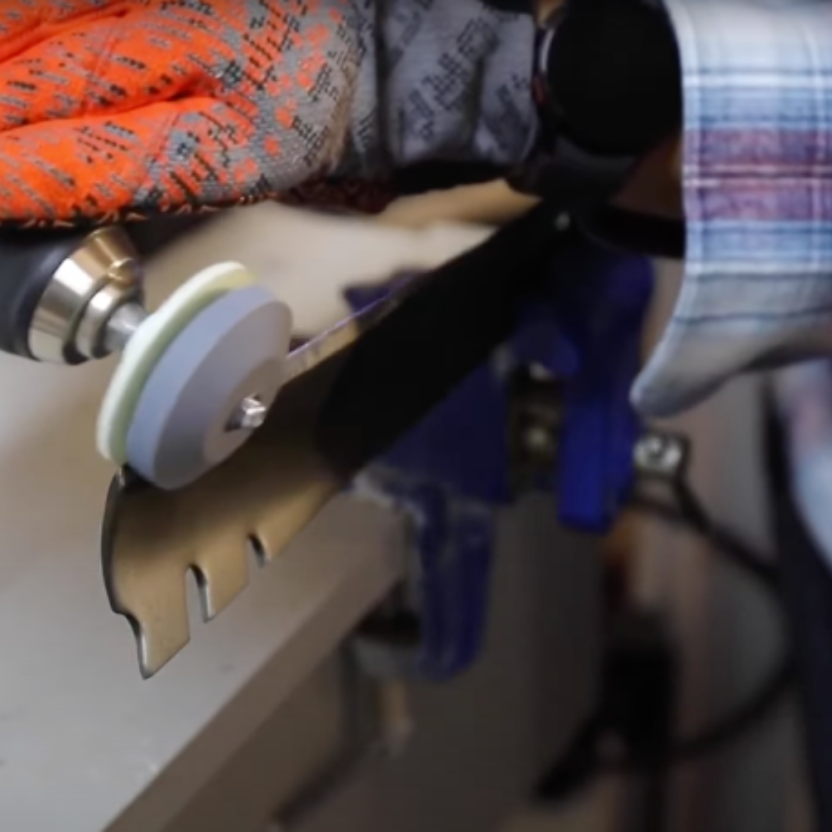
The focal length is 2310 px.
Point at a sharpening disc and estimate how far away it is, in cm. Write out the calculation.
Position in the image: (154, 351)
Endpoints: (96, 440), (223, 263)
Size in the image = √((223 − 96)² + (440 − 263)²) = 218 px
True size ≈ 6.5 cm
Depth = focal length × true size / size in the image = 2310 × 6.5 / 218 = 68.9 cm
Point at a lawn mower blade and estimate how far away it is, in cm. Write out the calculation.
Position in the image: (315, 434)
Endpoints: (116, 612), (557, 217)
Size in the image = √((557 − 116)² + (612 − 217)²) = 592 px
True size ≈ 20.4 cm
Depth = focal length × true size / size in the image = 2310 × 20.4 / 592 = 79.6 cm
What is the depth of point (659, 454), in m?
1.13
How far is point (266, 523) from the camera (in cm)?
77.5
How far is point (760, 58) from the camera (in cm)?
83.9
